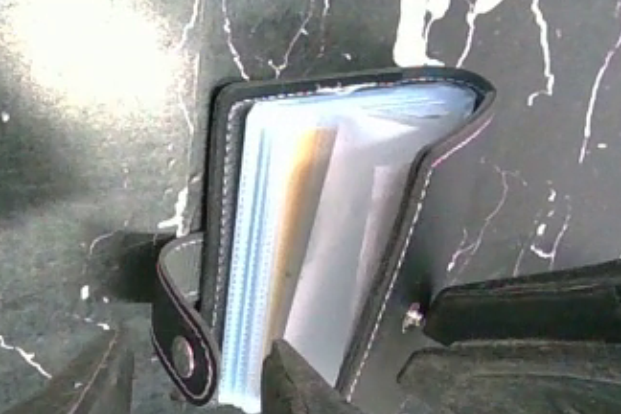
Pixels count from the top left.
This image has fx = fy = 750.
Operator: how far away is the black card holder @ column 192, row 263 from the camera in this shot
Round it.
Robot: It's roughly 0.21 m from the lens.
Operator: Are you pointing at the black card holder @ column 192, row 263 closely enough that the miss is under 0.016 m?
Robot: no
